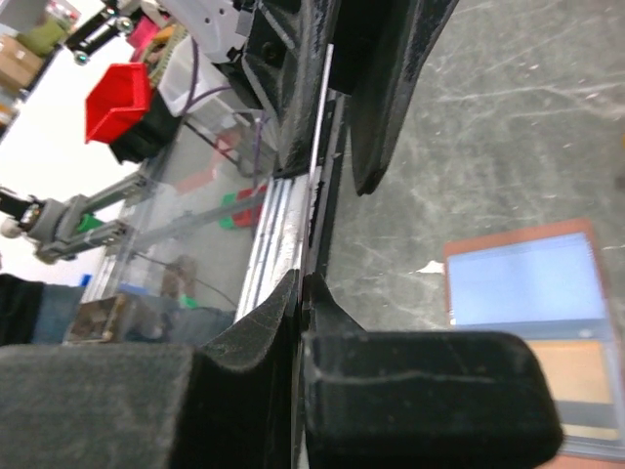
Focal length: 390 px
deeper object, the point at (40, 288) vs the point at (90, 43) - the point at (90, 43)
